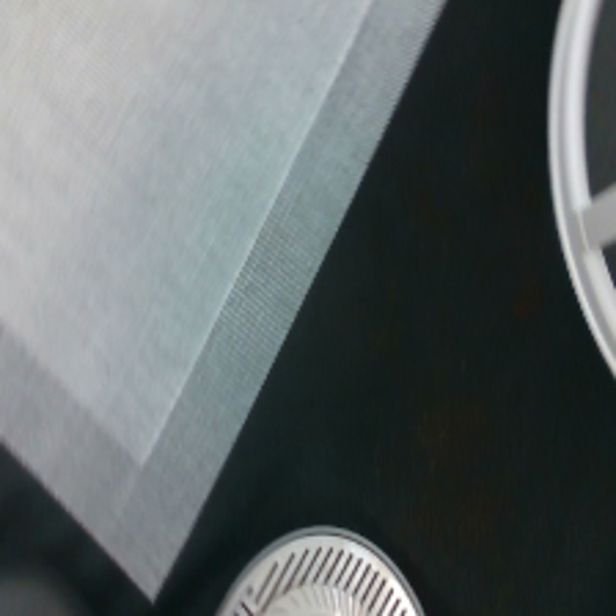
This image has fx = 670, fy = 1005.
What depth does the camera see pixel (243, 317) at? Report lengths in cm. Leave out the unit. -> 45.1
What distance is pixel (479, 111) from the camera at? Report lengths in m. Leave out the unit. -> 0.471
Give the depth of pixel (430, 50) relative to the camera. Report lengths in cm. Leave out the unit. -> 47.2
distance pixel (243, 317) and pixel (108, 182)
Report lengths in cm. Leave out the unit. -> 10.7
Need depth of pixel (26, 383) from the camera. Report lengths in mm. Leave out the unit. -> 438
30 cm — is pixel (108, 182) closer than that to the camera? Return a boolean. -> false
